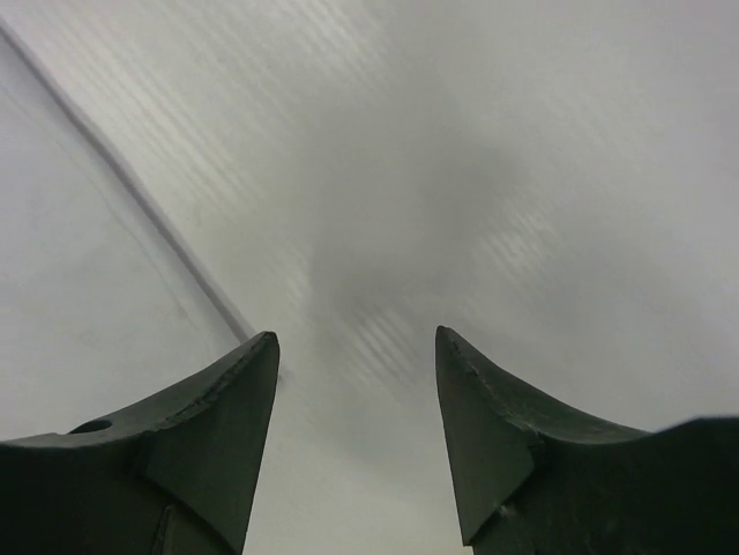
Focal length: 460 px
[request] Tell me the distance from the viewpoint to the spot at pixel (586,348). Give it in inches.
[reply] 6.8 inches from the camera.
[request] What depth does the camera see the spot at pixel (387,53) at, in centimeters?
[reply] Maybe 14.7 centimeters.
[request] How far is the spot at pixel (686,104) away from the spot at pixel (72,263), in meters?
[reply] That's roughly 0.231 meters.
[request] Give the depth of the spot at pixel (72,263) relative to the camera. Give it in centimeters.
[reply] Its depth is about 18.6 centimeters.
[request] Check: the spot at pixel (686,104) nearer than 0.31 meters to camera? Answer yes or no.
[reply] Yes
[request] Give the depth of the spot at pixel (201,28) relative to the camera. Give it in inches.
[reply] I'd say 5.9 inches.
